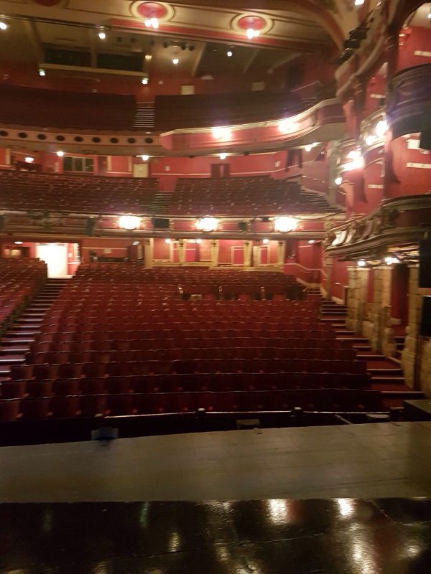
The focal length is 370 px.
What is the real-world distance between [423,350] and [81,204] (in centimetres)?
1212

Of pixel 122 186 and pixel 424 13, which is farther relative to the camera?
pixel 122 186

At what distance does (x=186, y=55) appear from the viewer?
1514 cm

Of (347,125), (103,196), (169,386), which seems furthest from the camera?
(103,196)

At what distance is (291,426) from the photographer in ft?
11.0

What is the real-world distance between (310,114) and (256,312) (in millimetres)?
7794

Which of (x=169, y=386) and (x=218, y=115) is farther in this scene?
(x=218, y=115)

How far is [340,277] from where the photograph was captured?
10.4 meters

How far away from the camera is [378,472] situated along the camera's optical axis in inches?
87.2

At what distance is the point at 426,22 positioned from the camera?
5.86 meters

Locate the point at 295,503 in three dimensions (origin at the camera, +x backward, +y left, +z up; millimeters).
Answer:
(-1833, -402, -1087)

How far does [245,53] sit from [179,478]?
16758mm

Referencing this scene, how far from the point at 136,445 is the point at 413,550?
1.75 m

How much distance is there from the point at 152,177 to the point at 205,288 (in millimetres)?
8268

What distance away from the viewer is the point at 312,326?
263 inches

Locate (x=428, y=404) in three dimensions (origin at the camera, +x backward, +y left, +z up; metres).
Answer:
(-3.27, -1.91, -1.05)

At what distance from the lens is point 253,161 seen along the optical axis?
53.9 ft

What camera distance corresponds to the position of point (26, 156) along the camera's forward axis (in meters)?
16.5

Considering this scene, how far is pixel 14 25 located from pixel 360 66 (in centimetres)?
1266

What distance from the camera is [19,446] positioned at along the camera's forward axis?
103 inches

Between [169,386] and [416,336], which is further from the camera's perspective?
[416,336]

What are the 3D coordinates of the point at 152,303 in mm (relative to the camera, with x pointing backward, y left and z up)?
(-8094, 1393, -358)

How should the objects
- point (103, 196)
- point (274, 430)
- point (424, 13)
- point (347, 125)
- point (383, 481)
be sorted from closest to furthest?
point (383, 481), point (274, 430), point (424, 13), point (347, 125), point (103, 196)
